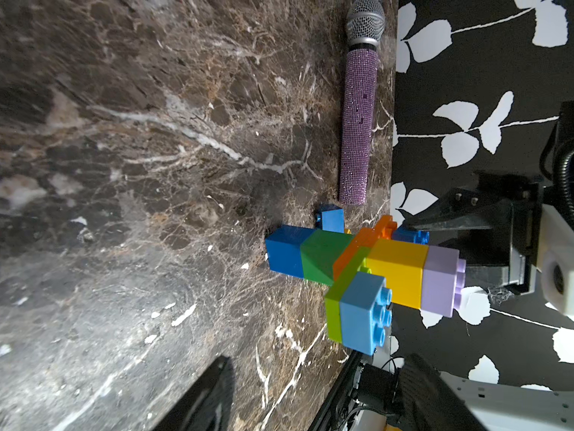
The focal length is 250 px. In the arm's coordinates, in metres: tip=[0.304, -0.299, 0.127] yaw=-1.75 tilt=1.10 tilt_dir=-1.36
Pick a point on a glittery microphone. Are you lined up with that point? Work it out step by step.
Glittery microphone: at (357, 129)
Going straight down, the gripper lands at: (148, 301)
Error right in the picture ≈ 0.249 m
Error up in the picture ≈ 0.130 m
Picture right, in the arm's axes = (cos(yaw), sin(yaw)) = (cos(-1.75), sin(-1.75)) = (-0.178, -0.984)
Picture up, in the arm's axes = (-sin(yaw), cos(yaw)) = (0.984, -0.178)
Move = error right × picture right + error up × picture up = 0.249 × (-0.178, -0.984) + 0.130 × (0.984, -0.178) = (0.084, -0.268) m
New position = tip + move = (0.304, -0.299) + (0.084, -0.268) = (0.388, -0.567) m
Distance to move = √(0.084² + (-0.268)²) = 0.281 m
Lined up (within 0.02 m)? 0.281 ≥ 0.02, so no
